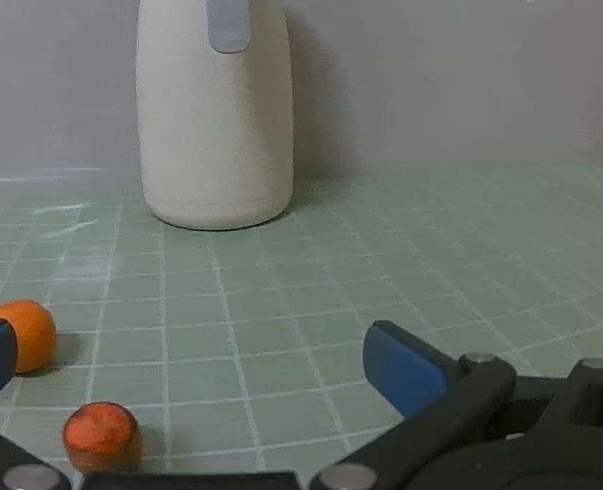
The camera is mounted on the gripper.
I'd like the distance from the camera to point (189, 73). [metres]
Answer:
0.360
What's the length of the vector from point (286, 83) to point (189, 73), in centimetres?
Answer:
8.2
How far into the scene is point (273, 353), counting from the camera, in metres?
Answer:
0.274
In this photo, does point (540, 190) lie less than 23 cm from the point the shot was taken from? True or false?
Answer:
false
